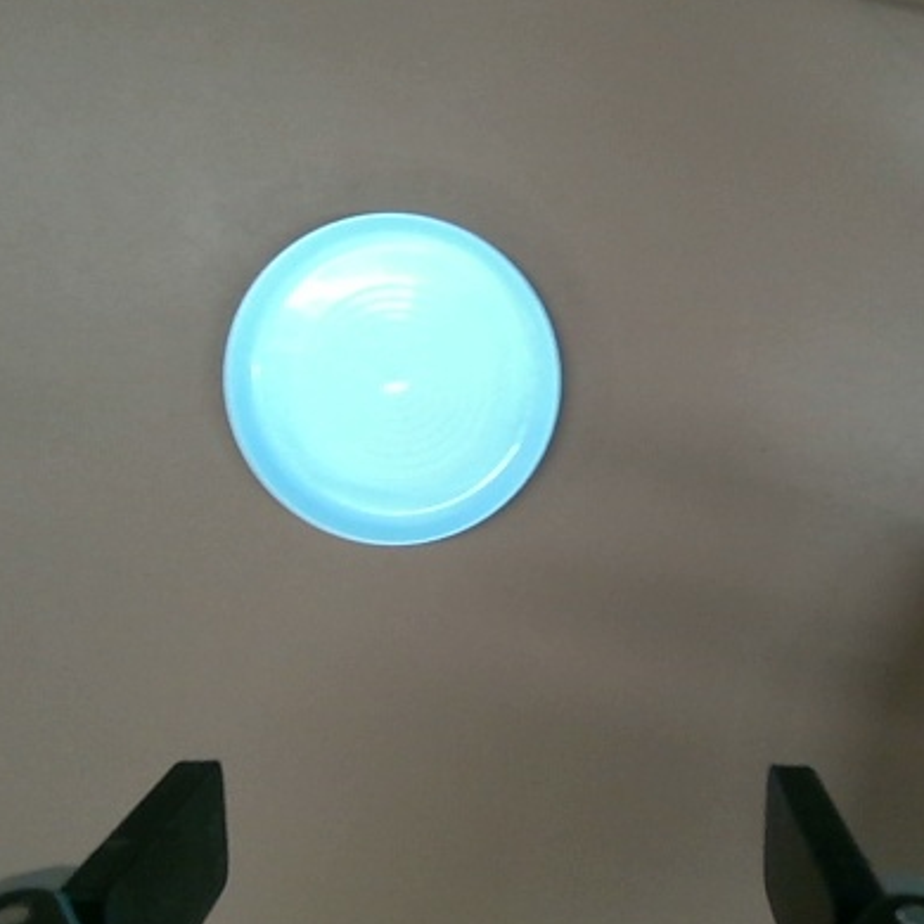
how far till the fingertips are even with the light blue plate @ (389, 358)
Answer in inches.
14.5
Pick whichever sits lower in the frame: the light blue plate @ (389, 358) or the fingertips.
The fingertips
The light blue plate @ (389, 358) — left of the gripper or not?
Yep
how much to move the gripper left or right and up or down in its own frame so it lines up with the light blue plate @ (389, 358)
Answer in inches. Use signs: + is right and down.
[-3.3, -3.7]
